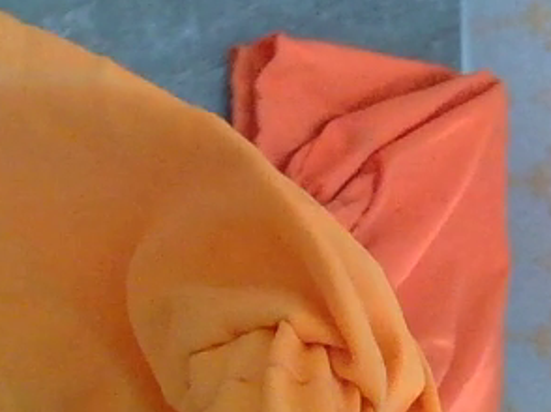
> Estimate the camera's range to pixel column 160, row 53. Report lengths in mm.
375
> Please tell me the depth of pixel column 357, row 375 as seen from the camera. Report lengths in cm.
8.4
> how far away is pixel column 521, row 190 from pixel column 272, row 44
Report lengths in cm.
33.9
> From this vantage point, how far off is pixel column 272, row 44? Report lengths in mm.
400
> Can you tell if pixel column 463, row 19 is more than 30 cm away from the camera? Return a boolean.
true
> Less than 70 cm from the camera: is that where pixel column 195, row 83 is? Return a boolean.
true
